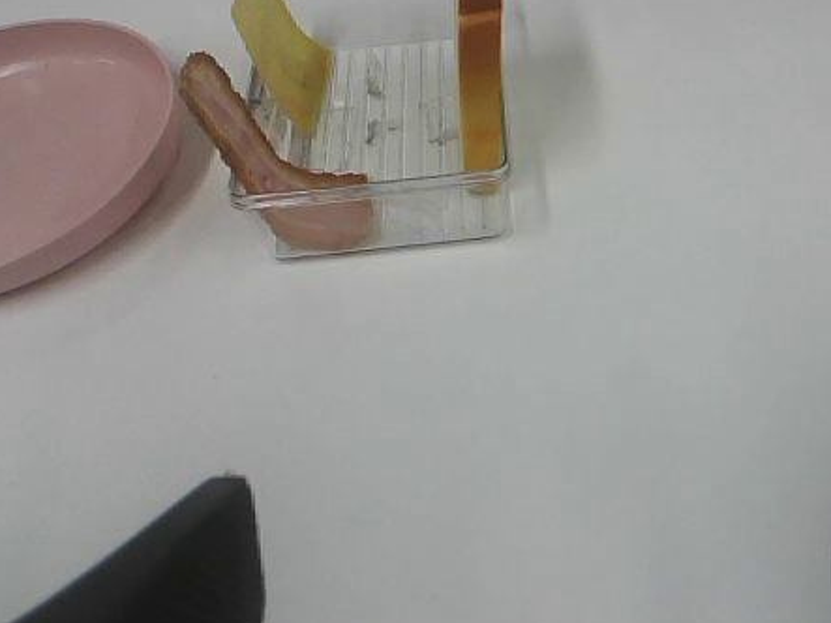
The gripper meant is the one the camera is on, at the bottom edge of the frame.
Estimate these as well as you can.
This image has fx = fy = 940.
[request] Is the bacon strip at (325, 226) beyond where the jaws end up after a 17 centimeters advance along their pointing direction? Answer in JSON.
[reply] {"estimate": true}
[request] Is the bacon strip at (325, 226) found on the right side of the jaws from the camera's view? Answer in JSON.
[reply] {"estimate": false}
